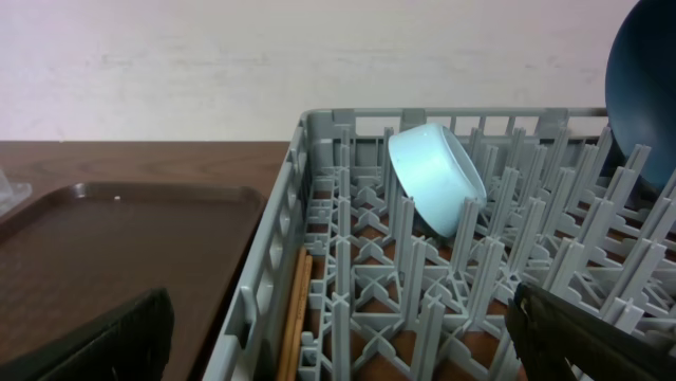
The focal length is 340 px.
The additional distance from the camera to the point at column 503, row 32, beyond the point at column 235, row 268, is 176mm.
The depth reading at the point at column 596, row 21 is 504mm.
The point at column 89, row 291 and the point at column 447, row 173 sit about 347mm from each other.
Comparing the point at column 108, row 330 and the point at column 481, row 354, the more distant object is the point at column 481, row 354.
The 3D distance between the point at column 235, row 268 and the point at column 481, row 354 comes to 231mm.
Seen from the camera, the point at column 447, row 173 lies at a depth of 292mm.
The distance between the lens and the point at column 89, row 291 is 321mm.
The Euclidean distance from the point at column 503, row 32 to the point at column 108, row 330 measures 602mm.
